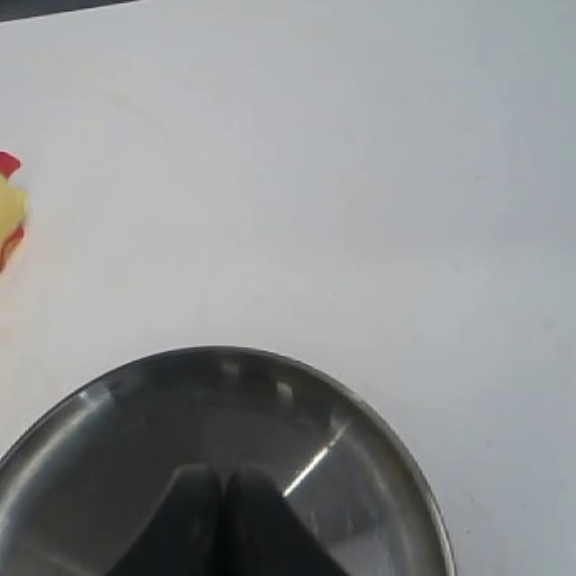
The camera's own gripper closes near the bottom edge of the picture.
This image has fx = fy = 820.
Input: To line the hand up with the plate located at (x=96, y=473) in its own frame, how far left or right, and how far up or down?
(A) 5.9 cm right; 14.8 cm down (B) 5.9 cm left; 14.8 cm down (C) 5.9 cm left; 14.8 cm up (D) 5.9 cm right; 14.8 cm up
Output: (B) 5.9 cm left; 14.8 cm down
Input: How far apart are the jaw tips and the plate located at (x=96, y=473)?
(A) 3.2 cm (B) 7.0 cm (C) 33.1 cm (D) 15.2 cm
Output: (C) 33.1 cm
